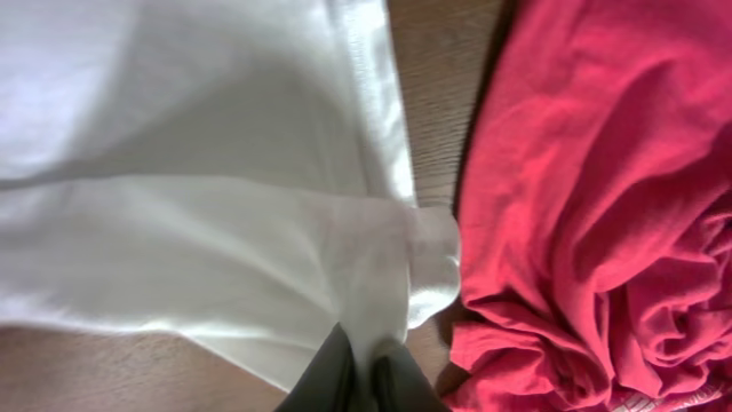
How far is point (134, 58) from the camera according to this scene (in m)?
0.168

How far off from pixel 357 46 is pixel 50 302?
22.9cm

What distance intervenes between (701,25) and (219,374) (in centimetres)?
33.6

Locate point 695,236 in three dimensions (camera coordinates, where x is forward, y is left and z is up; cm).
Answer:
(19.4, -17.6, -1.7)

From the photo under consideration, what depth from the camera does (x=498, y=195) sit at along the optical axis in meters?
0.203

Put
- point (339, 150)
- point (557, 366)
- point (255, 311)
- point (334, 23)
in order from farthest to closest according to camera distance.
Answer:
point (557, 366)
point (255, 311)
point (339, 150)
point (334, 23)

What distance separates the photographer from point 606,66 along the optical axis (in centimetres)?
17.7

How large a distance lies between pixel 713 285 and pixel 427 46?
0.200m

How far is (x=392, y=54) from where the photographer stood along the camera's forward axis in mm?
172

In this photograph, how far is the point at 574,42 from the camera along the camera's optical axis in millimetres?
172

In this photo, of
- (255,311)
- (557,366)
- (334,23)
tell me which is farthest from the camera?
(557,366)

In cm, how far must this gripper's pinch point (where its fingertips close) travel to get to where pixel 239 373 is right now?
20.3

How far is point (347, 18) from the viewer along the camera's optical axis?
163 millimetres

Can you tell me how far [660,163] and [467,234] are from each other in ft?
0.349

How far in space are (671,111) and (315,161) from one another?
0.181 m

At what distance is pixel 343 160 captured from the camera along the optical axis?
19.1 centimetres

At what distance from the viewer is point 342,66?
0.173 meters

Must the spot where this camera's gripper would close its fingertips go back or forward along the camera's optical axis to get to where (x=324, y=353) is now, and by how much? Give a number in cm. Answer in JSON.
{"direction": "back", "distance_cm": 2.0}

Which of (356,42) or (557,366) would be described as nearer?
(356,42)

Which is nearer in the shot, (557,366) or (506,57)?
(506,57)

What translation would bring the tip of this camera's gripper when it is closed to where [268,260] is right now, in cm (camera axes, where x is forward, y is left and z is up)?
(10.4, 5.0, 0.5)

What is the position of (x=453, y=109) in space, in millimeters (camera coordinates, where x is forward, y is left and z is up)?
(186, -46, 48)

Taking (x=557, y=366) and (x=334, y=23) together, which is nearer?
(x=334, y=23)

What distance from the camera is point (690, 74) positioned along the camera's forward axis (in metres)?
0.177

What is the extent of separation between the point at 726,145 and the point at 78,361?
15.96 inches

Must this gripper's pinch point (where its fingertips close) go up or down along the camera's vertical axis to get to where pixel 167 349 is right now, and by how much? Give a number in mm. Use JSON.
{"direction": "down", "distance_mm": 61}

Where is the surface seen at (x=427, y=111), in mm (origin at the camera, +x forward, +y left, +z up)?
(186, -32, 47)
